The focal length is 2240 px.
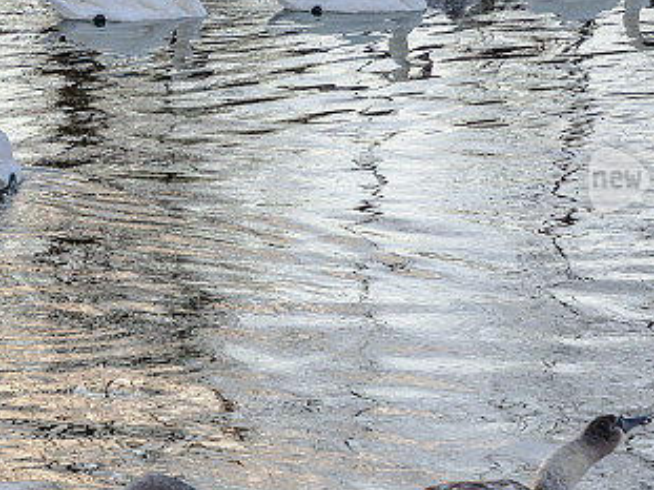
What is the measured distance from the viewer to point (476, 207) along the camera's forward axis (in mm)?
14748

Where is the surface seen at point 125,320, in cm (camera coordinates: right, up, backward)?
(-112, -42, -1234)

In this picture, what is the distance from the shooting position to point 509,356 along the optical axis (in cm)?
1194

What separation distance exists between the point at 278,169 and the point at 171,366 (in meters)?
4.12

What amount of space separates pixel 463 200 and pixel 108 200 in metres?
2.36

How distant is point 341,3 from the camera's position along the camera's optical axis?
21.3 metres

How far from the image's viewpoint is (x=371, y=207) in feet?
48.1

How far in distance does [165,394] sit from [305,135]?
557cm

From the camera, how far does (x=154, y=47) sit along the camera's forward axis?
20.0 metres

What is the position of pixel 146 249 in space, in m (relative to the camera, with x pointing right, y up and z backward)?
(-1.11, -0.03, -13.64)

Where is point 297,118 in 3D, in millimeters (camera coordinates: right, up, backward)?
(-226, 968, -17146)

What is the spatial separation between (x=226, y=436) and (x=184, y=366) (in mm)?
1002

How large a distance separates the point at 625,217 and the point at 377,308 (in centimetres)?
256

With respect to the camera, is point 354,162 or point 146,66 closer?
point 354,162

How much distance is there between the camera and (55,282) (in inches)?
512

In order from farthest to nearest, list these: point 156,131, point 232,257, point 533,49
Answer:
point 533,49
point 156,131
point 232,257

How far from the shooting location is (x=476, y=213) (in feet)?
47.9

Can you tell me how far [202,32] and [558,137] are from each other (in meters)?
5.10

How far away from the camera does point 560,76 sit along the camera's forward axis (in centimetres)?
1879

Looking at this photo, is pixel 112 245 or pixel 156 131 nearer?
pixel 112 245

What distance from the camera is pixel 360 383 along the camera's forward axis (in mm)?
11479

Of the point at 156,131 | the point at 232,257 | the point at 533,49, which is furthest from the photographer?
the point at 533,49

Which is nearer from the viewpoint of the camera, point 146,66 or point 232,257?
point 232,257
